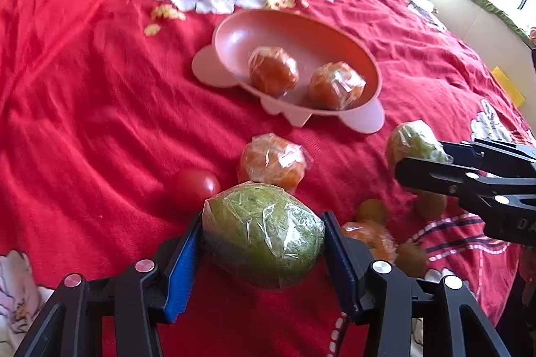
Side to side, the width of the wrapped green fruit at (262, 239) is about 2.0 inches.
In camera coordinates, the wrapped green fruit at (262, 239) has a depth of 3.5 inches.
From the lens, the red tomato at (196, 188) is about 5.1 inches away.
